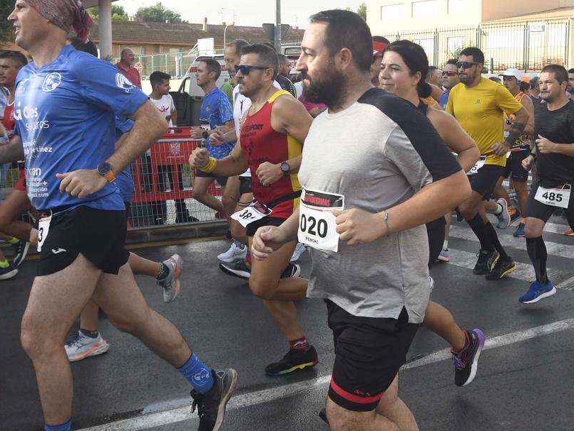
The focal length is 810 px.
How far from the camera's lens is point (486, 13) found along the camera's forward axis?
63807 mm

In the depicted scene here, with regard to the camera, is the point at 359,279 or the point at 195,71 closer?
the point at 359,279

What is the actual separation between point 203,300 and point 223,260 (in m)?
0.96

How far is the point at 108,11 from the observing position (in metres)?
23.8

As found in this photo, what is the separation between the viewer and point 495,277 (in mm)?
7289

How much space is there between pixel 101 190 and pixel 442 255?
16.7ft

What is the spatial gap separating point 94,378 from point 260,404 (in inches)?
45.7

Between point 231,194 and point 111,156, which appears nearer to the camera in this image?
point 111,156

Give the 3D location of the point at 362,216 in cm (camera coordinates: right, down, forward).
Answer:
(25, 0, 259)

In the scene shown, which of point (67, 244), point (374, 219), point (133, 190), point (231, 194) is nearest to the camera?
point (374, 219)

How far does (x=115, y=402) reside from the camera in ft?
15.5

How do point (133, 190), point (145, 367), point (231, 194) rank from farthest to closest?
point (133, 190), point (231, 194), point (145, 367)

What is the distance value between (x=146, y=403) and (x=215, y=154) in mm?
4554

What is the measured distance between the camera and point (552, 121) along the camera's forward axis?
657 centimetres

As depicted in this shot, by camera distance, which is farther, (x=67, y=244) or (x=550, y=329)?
(x=550, y=329)

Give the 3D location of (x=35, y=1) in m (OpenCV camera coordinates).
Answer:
(-1.10, -0.95, 3.65)

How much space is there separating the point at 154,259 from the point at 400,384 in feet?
14.3

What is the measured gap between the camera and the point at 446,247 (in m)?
8.61

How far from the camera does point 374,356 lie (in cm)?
279

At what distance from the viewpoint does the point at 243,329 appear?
19.6 ft

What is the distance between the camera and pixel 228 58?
28.1 feet

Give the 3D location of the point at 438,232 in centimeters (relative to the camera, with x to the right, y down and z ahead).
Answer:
(117, 13, 614)

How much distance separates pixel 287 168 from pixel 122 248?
1244mm
